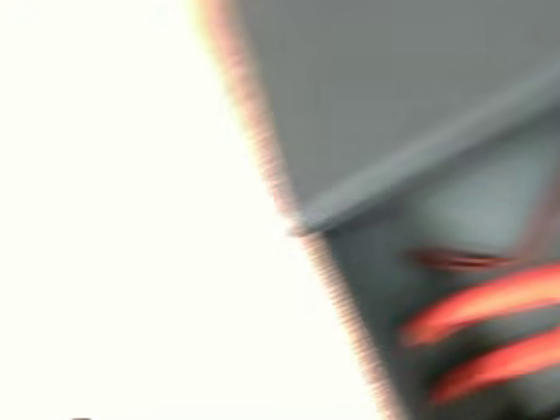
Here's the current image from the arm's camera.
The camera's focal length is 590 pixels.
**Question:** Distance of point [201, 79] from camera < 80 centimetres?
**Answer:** Yep

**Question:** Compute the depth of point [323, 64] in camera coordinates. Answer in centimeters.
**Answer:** ~24.2 centimetres

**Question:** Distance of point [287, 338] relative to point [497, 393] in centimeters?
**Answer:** ~11.2 centimetres

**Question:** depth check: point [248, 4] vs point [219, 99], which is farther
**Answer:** Point [219, 99]

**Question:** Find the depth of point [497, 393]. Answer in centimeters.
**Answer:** ~26.8 centimetres

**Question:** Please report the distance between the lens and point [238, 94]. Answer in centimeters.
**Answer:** ~32.1 centimetres

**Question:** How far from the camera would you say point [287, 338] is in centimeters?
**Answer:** ~31.5 centimetres

